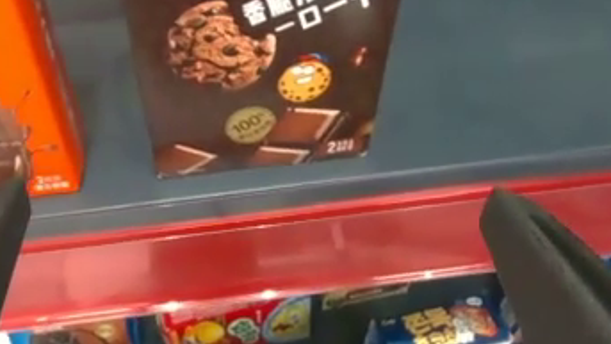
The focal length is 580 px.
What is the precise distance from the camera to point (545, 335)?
0.10 metres

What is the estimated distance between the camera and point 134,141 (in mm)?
238

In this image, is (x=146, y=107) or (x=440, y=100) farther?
(x=440, y=100)

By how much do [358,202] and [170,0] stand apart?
102 mm

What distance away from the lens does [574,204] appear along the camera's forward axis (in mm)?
252

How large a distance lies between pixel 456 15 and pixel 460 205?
0.397 ft

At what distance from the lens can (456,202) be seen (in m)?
0.24

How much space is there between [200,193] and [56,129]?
0.188 ft

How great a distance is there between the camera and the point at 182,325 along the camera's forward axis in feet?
1.70

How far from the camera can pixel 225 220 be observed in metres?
0.22

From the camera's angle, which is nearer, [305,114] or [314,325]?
[305,114]

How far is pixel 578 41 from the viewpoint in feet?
1.02

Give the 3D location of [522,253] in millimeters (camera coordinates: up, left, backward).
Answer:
(-15, -39, -114)

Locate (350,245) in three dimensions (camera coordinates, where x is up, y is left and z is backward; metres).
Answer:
(-0.029, -0.017, -0.233)

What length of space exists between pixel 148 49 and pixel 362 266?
119 millimetres

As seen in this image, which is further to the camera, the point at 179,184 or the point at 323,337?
the point at 323,337

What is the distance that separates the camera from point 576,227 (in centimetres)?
25.5

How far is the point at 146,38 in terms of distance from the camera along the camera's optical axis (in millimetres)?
176

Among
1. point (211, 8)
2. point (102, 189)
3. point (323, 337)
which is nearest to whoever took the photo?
point (211, 8)

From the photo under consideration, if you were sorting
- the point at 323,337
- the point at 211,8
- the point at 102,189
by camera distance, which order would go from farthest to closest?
the point at 323,337, the point at 102,189, the point at 211,8

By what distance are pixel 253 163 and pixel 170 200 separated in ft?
0.12

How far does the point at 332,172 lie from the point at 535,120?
9.3 cm

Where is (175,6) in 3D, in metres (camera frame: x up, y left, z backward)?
(0.047, 0.037, -0.170)
